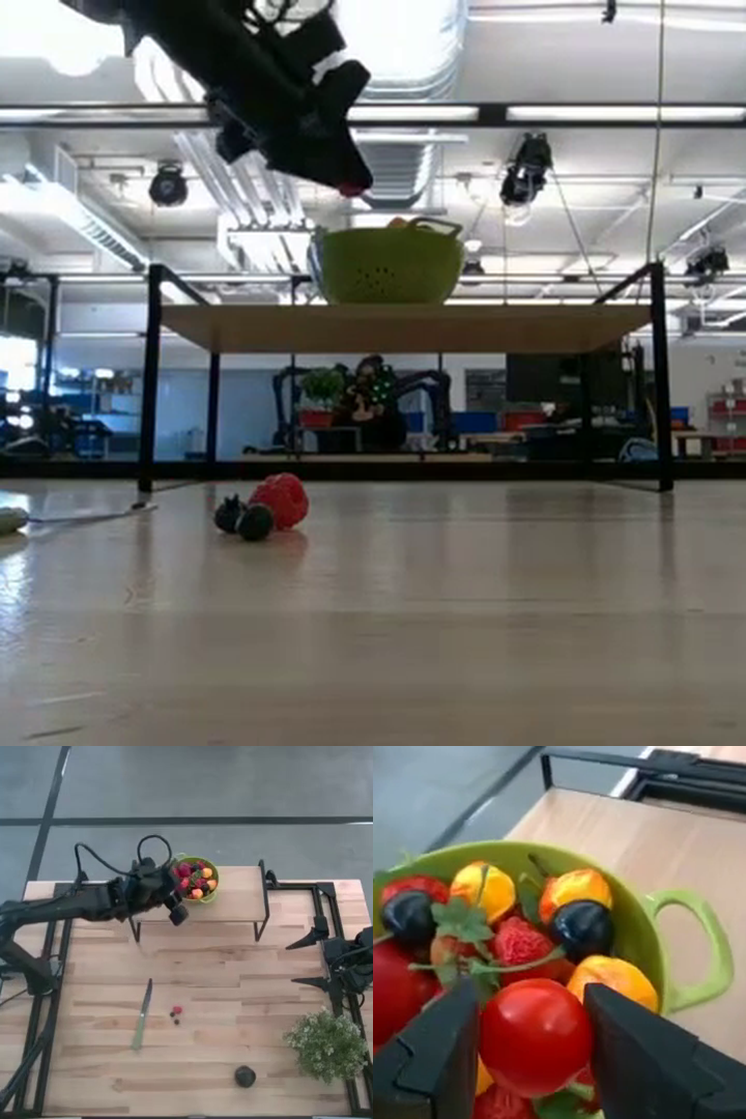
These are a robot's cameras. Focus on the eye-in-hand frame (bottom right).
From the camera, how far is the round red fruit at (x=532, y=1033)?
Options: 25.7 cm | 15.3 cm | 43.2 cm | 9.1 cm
9.1 cm
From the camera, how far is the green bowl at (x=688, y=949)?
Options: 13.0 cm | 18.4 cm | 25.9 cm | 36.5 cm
25.9 cm
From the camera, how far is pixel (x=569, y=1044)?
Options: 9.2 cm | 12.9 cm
9.2 cm
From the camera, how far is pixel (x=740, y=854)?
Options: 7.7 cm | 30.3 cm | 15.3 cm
30.3 cm
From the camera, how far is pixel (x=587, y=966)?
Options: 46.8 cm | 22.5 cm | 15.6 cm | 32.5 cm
15.6 cm
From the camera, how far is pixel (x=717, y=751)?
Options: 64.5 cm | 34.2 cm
64.5 cm
